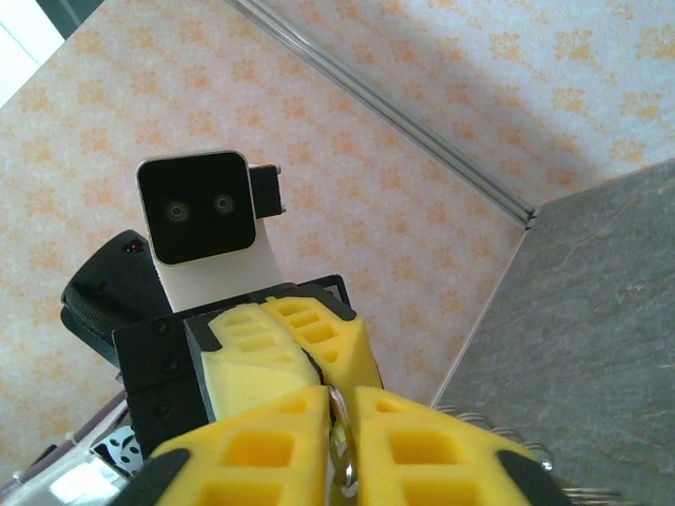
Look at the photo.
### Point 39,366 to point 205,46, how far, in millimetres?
Approx. 655 millimetres

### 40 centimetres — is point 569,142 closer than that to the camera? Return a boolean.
False

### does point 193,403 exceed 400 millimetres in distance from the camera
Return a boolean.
False

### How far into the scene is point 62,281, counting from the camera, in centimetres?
Approx. 71 centimetres

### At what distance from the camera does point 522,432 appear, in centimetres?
Approx. 52 centimetres

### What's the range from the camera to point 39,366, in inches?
Approx. 27 inches

